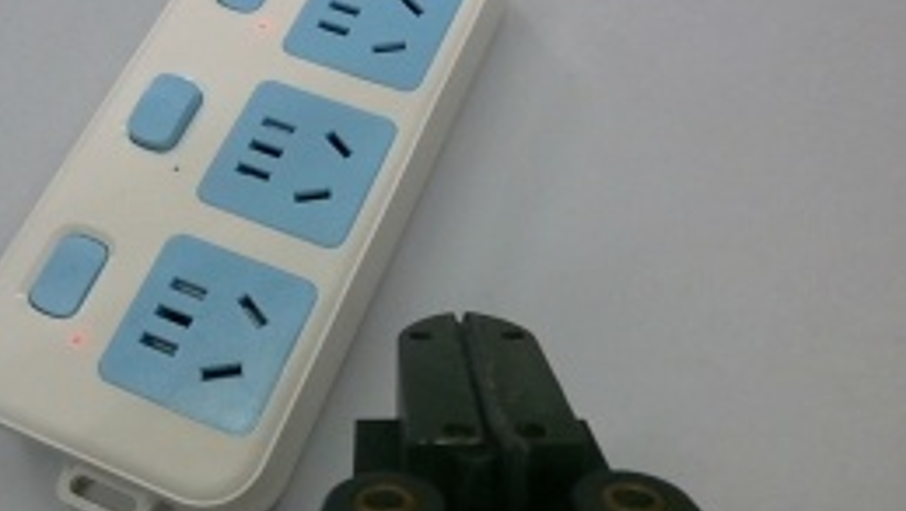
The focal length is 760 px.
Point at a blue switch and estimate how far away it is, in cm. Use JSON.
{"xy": [71, 267], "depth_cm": 15.7}
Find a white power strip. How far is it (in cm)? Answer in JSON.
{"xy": [148, 344], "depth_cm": 15.1}
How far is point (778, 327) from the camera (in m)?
0.181
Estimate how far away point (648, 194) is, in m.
0.195
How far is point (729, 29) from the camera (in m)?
0.213
